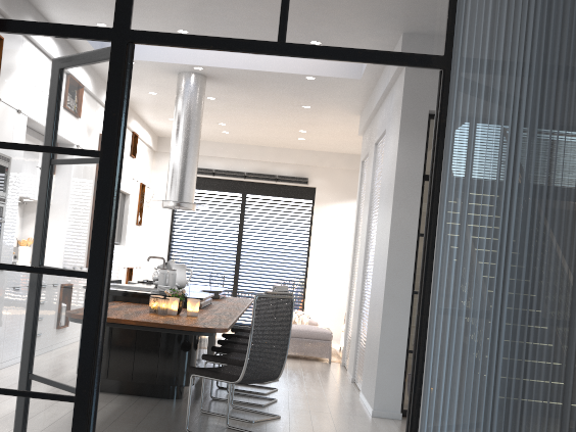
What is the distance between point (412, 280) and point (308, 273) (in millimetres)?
8395

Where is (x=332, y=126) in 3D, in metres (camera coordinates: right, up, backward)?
(0.65, 1.32, -13.43)

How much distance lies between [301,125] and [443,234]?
10161mm

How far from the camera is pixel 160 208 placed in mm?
16337

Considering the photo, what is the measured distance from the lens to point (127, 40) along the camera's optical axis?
3.81 metres

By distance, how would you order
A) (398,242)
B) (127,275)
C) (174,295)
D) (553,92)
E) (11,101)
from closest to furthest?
(553,92)
(11,101)
(174,295)
(398,242)
(127,275)

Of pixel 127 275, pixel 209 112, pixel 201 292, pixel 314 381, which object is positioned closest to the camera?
pixel 201 292

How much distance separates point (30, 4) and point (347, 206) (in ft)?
41.8

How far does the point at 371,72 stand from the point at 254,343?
445cm

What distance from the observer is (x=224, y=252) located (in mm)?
16523

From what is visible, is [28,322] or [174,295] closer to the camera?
[28,322]

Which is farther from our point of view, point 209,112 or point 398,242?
point 209,112

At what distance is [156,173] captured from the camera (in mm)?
16370

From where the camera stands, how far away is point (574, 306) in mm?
3513

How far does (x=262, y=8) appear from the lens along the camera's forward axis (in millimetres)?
3831

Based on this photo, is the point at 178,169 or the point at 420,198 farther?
the point at 178,169

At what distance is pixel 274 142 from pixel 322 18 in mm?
11946

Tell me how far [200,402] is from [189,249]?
31.1 feet

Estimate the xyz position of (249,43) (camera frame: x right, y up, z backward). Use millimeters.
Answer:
(-162, 723, -3810)

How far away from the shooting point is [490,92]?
354 centimetres

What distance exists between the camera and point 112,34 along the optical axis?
381 cm

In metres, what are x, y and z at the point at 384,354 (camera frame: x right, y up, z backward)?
(0.83, -1.21, -7.90)

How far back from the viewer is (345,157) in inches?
644
